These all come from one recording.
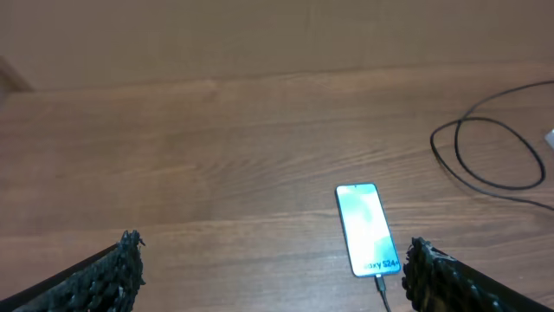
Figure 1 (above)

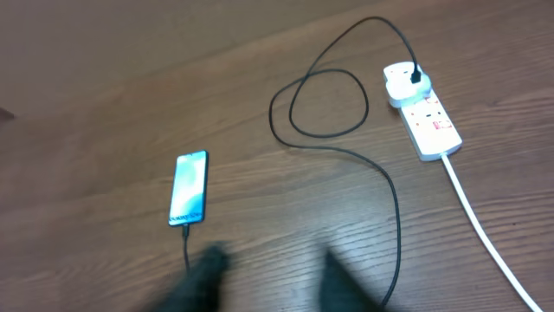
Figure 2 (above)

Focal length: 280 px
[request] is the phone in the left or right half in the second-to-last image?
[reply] right
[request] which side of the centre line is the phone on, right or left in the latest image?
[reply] left
